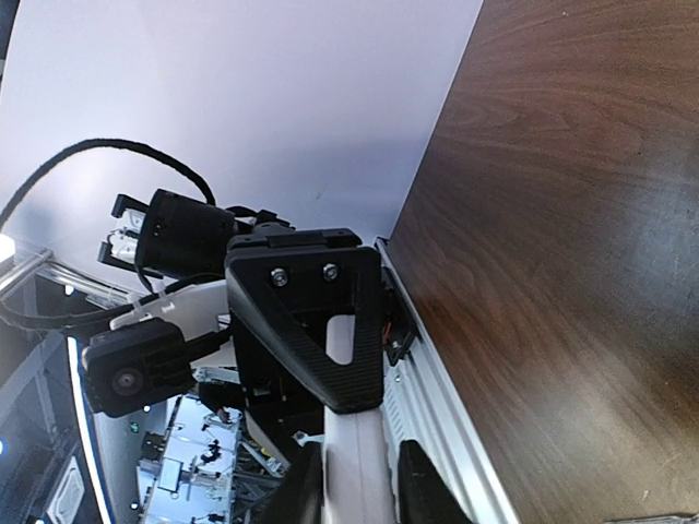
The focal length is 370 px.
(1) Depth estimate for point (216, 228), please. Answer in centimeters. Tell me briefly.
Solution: Relative to the camera, point (216, 228) sits at a depth of 22.4 cm.
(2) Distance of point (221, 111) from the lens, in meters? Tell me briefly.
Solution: The depth of point (221, 111) is 0.599 m.
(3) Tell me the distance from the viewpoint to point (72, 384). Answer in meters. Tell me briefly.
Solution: The range from the camera to point (72, 384) is 3.142 m.
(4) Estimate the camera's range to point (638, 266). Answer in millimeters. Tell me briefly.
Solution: In camera coordinates, point (638, 266) has a depth of 186 mm.
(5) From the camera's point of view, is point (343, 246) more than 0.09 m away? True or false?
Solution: True.
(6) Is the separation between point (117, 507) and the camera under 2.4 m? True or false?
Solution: False.
